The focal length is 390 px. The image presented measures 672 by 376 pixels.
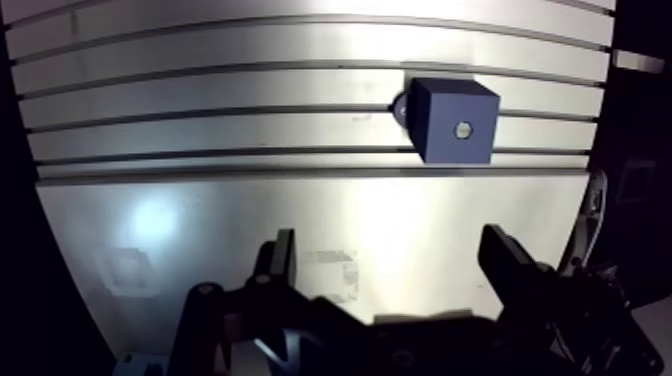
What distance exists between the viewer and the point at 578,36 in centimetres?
36.8

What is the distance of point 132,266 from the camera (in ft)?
1.673

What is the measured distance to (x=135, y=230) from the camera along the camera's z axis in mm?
479

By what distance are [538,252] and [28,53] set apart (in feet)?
2.533

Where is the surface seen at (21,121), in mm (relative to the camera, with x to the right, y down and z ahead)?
(-418, -98, 408)

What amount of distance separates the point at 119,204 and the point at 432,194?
405 millimetres

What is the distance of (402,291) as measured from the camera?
53.8 centimetres

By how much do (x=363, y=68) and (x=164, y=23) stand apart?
0.736 ft

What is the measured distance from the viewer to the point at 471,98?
341 millimetres

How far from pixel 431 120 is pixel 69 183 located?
18.29 inches

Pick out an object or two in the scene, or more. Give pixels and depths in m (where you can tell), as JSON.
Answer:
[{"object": "smooth plate", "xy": [299, 220]}, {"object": "dark blue cube", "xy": [456, 121], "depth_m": 0.352}]

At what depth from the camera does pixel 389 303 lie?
1.802ft

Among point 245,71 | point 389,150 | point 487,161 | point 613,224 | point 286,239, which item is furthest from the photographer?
point 613,224

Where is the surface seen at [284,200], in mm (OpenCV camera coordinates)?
(-44, 10, 461)

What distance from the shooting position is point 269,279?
12.4 cm

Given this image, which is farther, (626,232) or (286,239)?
(626,232)

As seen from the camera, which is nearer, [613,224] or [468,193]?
[468,193]

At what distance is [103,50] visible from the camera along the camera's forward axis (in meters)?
0.373
